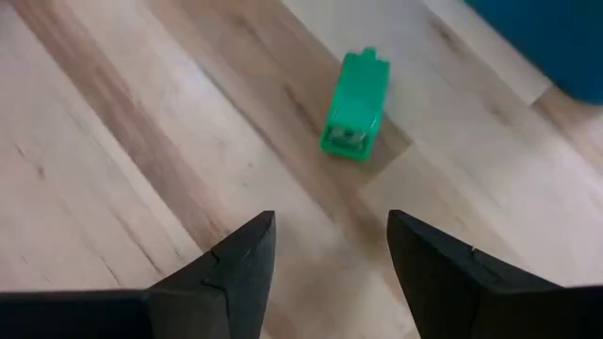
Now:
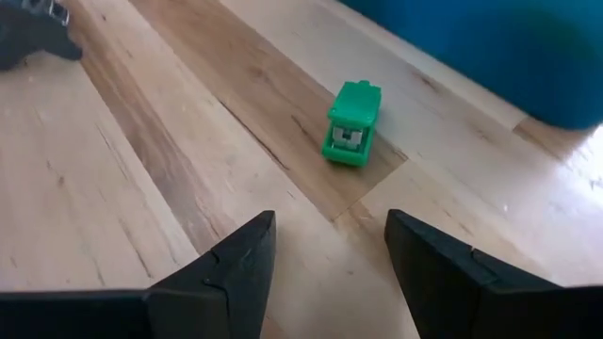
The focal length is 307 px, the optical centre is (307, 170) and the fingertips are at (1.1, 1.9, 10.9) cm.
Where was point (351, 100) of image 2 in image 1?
[354, 90]
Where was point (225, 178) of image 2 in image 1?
[218, 168]
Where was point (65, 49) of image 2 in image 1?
out of view
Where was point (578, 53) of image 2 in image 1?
out of view
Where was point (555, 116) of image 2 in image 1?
[578, 89]
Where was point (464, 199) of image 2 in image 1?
[464, 190]
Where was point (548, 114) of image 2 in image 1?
[572, 86]
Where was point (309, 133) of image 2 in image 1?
[305, 108]
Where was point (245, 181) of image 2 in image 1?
[239, 171]
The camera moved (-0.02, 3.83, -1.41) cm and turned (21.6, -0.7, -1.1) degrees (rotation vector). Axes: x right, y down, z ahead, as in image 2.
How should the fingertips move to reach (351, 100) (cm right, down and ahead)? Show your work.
Match in image 1: (354, 90)
Lens distortion: small
Corrected for the turn = (354, 90) rotated by (-21.6, 0.7, 1.1) degrees = (357, 209)
Disparity in y = 209 - 100 = 109 px
Pixels from centre = 209 - 170 = 39 px
Depth = (focal length * move down - pixels from centre * move ahead) / disparity = (307 * 3.83 - 39 * (-1.41)) / 109 = (1175.81 - (-54.99)) / 109 = 1230.8 / 109 = 11.3 cm
Right of the camera = (x - centre x) * depth / focal length = (351 - 307) * 11.3 / 307 = 1.6 cm
Down from the camera = (y - centre y) * depth / focal length = (100 - 170) * 11.3 / 307 = -2.6 cm
Offset = (right, down, depth) - fingertips = (1.6, -2.6, 11.3) - (1.1, 1.9, 10.9) = (0.5, -4.5, 0.4) cm
If I closed now, would that point be between the fingertips? no
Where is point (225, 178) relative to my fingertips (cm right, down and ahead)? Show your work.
Match in image 1: (218, 168)
Lens distortion: small
Corrected for the turn = (218, 168) rotated by (-21.6, 0.7, 1.1) degrees = (215, 287)
Disparity in y = 287 - 178 = 109 px
Pixels from centre = 287 - 170 = 117 px
Depth = (focal length * move down - pixels from centre * move ahead) / disparity = (307 * 3.83 - 117 * (-1.41)) / 109 = (1175.81 - (-164.97)) / 109 = 1340.78 / 109 = 12.3 cm
Right of the camera = (x - centre x) * depth / focal length = (225 - 307) * 12.3 / 307 = -3.3 cm
Down from the camera = (y - centre y) * depth / focal length = (178 - 170) * 12.3 / 307 = 0.3 cm
Offset = (right, down, depth) - fingertips = (-3.3, 0.3, 12.3) - (1.1, 1.9, 10.9) = (-4.4, -1.6, 1.4) cm
If I closed now, would that point be between the fingertips? no
